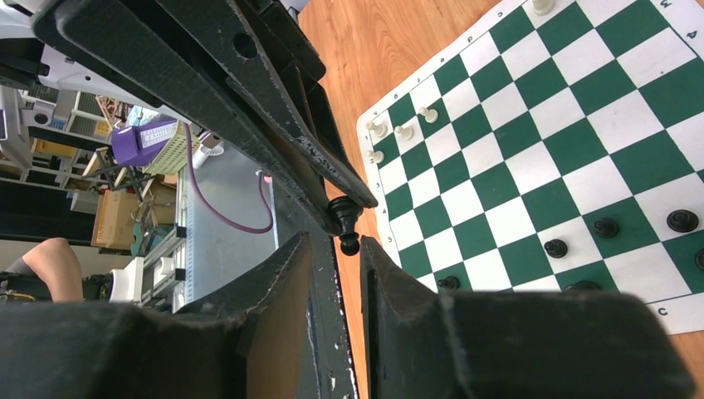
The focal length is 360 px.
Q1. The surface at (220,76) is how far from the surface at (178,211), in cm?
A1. Just about 94.9 centimetres.

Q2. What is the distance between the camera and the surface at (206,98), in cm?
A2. Its depth is about 13.4 centimetres.

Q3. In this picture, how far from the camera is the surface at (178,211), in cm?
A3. About 98.1 centimetres.

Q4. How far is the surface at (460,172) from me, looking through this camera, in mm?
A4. Its depth is about 375 millimetres.

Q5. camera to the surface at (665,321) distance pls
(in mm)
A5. 240 millimetres or so.

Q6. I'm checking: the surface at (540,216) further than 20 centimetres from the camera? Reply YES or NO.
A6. YES

